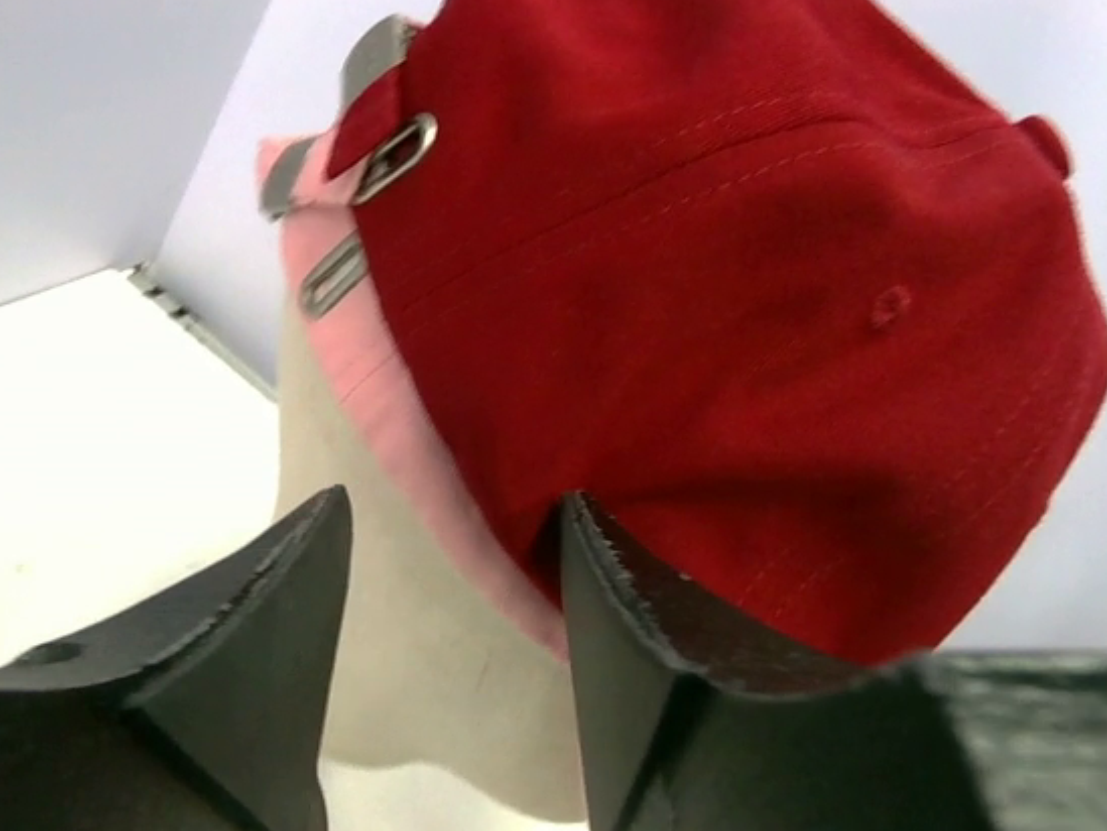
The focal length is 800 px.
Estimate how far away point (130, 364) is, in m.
0.619
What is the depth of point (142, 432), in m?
0.581
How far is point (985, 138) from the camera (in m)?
0.152
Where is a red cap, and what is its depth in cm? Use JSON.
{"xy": [722, 271], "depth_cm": 13.9}
